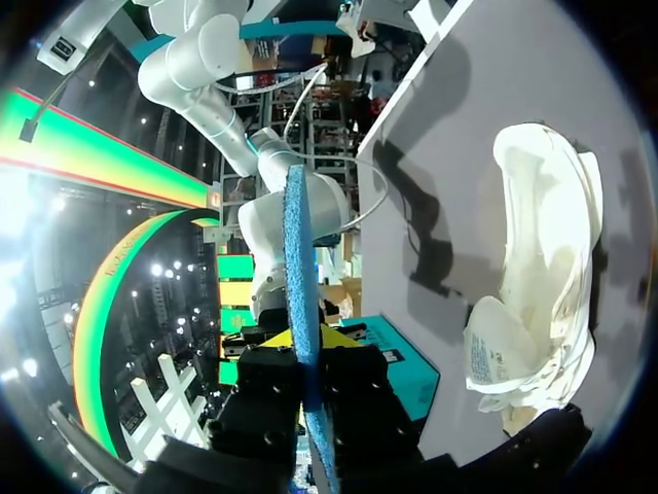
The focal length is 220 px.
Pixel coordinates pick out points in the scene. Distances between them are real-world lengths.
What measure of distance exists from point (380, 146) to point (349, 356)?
0.672 metres

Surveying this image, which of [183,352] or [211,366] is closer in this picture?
[183,352]

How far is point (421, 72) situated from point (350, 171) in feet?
6.630

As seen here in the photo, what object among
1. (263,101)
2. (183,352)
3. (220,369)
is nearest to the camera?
(263,101)

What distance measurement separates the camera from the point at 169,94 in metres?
0.244

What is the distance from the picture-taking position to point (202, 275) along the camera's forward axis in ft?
21.850

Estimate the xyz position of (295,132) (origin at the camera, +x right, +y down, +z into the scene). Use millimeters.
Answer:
(-294, -1287, 2215)

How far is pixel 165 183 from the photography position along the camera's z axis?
437.2 cm

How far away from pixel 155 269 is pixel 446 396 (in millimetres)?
6111

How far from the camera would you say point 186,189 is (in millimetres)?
5342

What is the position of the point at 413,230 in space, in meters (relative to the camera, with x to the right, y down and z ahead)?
(0.206, -0.036, 0.455)

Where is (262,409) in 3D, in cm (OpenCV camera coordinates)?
(-2.0, 5.6, 5.7)

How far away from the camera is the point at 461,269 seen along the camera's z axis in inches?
11.58

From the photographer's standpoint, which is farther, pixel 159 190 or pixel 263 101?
pixel 159 190

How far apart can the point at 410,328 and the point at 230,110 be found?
695 mm

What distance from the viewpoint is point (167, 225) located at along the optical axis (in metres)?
4.517

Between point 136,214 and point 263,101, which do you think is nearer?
point 263,101

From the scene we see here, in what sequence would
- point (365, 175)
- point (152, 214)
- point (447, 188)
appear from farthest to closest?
point (152, 214)
point (365, 175)
point (447, 188)

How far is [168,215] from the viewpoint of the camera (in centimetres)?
454.4

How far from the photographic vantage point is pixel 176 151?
5083 mm

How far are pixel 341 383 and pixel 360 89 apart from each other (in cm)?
308.0

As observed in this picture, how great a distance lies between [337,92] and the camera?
7.414 feet

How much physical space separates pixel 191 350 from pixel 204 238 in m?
3.947
